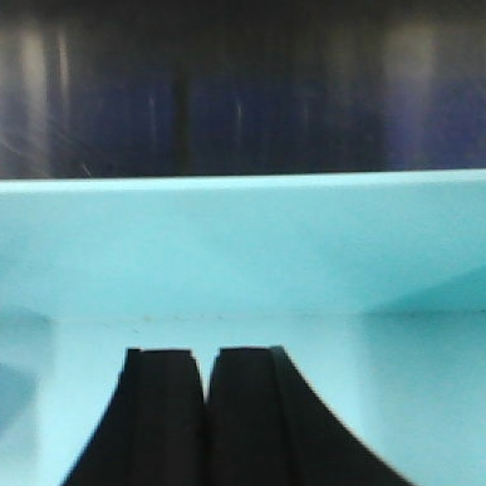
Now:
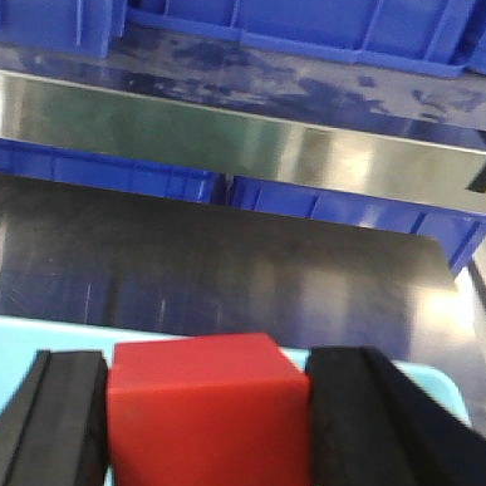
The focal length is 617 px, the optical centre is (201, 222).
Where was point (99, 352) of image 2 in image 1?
on the gripper
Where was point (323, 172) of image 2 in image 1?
out of view
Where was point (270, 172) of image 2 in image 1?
out of view
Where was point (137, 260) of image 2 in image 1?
[199, 54]
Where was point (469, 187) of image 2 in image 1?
out of view
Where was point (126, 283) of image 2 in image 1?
[190, 87]
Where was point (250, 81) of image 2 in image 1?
out of view
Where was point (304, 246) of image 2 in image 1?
out of view
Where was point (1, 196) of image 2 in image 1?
out of view
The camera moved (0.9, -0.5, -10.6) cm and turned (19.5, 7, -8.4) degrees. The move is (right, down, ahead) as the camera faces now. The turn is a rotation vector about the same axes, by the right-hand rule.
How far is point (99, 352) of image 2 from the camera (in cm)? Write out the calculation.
Same point in image 1: it moves with the camera, so can't triangulate
Estimated depth ≈ 10.7 cm
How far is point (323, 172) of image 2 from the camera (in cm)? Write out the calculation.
Same point in image 1: out of view, so can't triangulate
Estimated depth ≈ 50.4 cm
